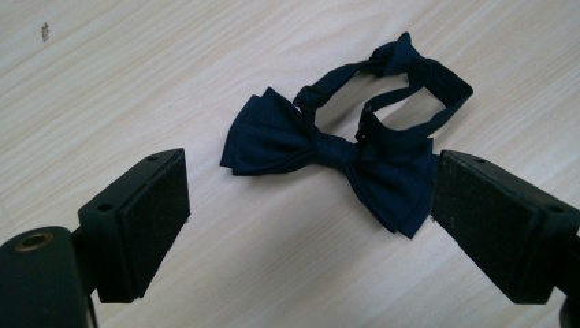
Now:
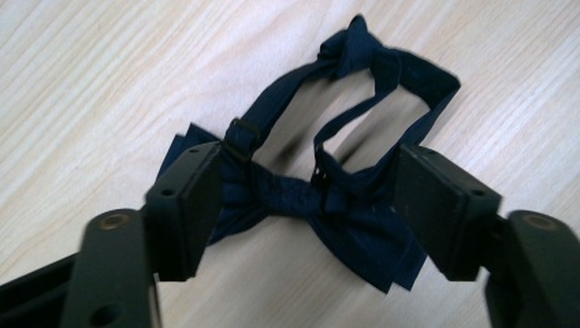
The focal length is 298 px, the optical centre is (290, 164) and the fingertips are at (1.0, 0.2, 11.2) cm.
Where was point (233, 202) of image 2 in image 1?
[290, 145]
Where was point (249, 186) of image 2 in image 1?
[307, 134]
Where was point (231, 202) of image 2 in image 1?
[289, 145]
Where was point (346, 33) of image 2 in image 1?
[395, 44]
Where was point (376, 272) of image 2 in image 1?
[391, 220]
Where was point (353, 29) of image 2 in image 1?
[401, 41]
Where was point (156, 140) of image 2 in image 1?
[236, 97]
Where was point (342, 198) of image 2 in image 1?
[375, 154]
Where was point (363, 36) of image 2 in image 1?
[407, 47]
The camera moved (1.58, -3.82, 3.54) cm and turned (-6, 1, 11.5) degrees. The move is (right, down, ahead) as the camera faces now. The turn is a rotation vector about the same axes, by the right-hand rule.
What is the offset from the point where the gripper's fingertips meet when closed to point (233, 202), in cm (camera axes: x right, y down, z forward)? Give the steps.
Same point in image 1: (290, 145)
Lens distortion: small
Without the rotation = (290, 145) rotated by (6, -1, -11.5) degrees = (278, 114)
Disparity in y = 114 - 202 = -88 px
Pixels from centre = 114 - 164 = -50 px
Depth = (focal length * move down - pixels from centre * move ahead) / disparity = (298 * (-3.82) - (-50) * 3.54) / (-88) = (-1138.36 - (-177)) / (-88) = -961.36 / (-88) = 10.9 cm
Right of the camera = (x - centre x) * depth / focal length = (233 - 290) * 10.9 / 298 = -2.1 cm
Down from the camera = (y - centre y) * depth / focal length = (202 - 164) * 10.9 / 298 = 1.4 cm
Offset = (right, down, depth) - fingertips = (-2.1, 1.4, 10.9) - (1.0, 0.2, 11.2) = (-3.1, 1.2, -0.3) cm
Between the fingers? maybe
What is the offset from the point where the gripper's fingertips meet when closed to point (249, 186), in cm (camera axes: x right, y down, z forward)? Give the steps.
Same point in image 1: (307, 134)
Lens distortion: small
Without the rotation = (307, 134) rotated by (6, -1, -11.5) degrees = (292, 100)
Disparity in y = 100 - 186 = -86 px
Pixels from centre = 100 - 164 = -64 px
Depth = (focal length * move down - pixels from centre * move ahead) / disparity = (298 * (-3.82) - (-64) * 3.54) / (-86) = (-1138.36 - (-226.56)) / (-86) = -911.8 / (-86) = 10.6 cm
Right of the camera = (x - centre x) * depth / focal length = (249 - 290) * 10.6 / 298 = -1.5 cm
Down from the camera = (y - centre y) * depth / focal length = (186 - 164) * 10.6 / 298 = 0.8 cm
Offset = (right, down, depth) - fingertips = (-1.5, 0.8, 10.6) - (1.0, 0.2, 11.2) = (-2.5, 0.6, -0.6) cm
Between the fingers? maybe
